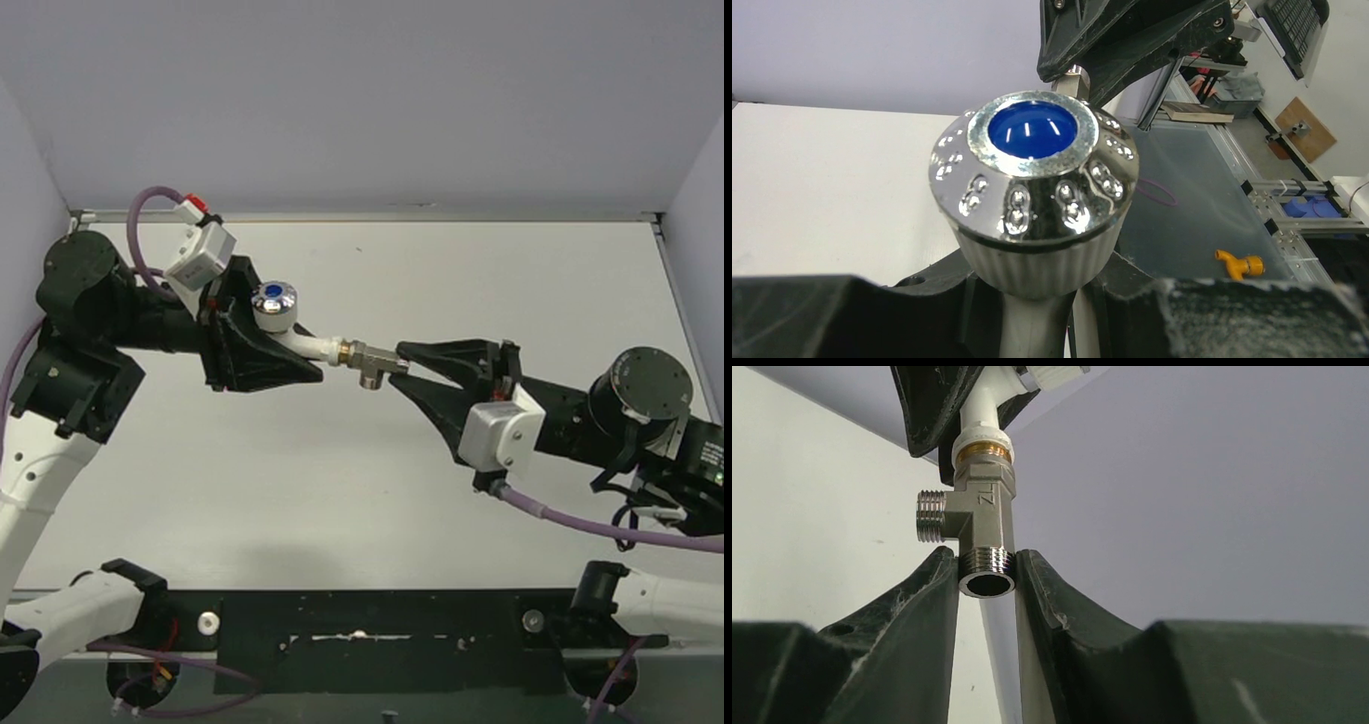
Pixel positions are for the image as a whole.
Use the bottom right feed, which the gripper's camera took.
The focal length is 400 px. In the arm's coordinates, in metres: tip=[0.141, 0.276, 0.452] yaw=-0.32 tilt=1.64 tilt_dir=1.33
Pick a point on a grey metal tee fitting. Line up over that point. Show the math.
Grey metal tee fitting: pixel (984, 516)
Spot straight below the gripper: (986, 553)
Error right in the picture ~ -0.006 m
Error up in the picture ~ 0.013 m
Picture right, in the arm's axes = (cos(yaw), sin(yaw)) = (cos(-0.32), sin(-0.32)) = (0.949, -0.315)
Picture up, in the arm's axes = (-sin(yaw), cos(yaw)) = (0.315, 0.949)
Move = error right * picture right + error up * picture up = -0.006 * (0.949, -0.315) + 0.013 * (0.315, 0.949) = (-0.002, 0.014) m
New position = tip + move = (0.141, 0.276) + (-0.002, 0.014) = (0.139, 0.290) m
Distance to move = sqrt((-0.002)**2 + 0.014**2) = 0.014 m
Lined up before moving (within 0.02 m)? 0.014 < 0.02, so yes
